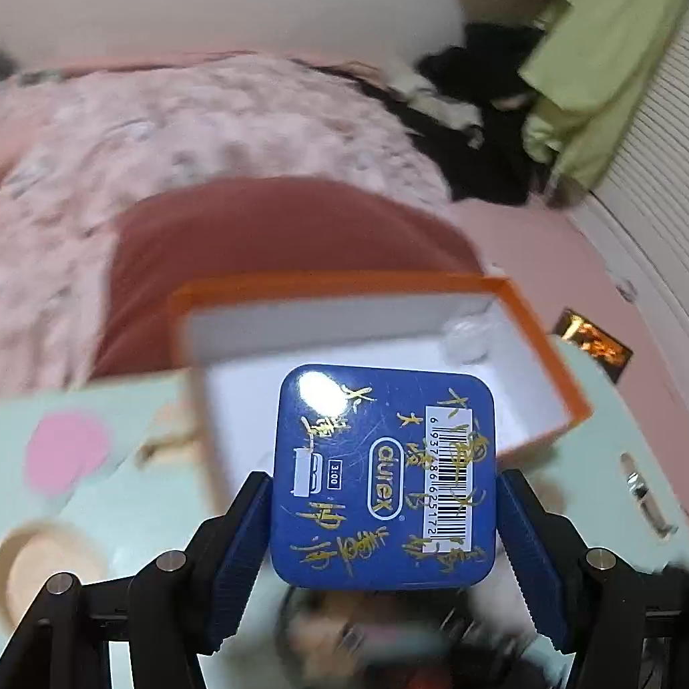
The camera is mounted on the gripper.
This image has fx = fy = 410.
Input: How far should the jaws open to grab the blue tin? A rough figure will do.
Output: about 5 cm
